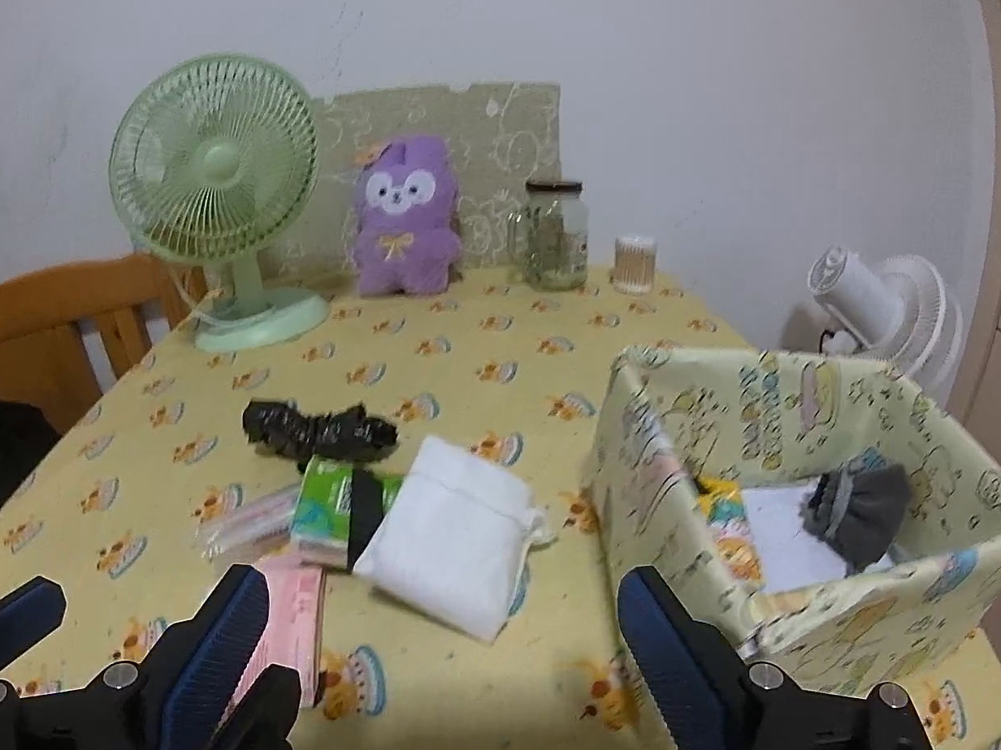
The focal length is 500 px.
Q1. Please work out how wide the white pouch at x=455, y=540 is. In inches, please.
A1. Roughly 2.9in

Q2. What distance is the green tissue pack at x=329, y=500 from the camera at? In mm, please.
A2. Roughly 247mm

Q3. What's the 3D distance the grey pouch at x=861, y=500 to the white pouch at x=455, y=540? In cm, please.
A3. Roughly 22.2cm

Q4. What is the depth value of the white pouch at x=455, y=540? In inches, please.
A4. Roughly 8.7in

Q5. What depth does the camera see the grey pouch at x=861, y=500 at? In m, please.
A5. Roughly 0.199m

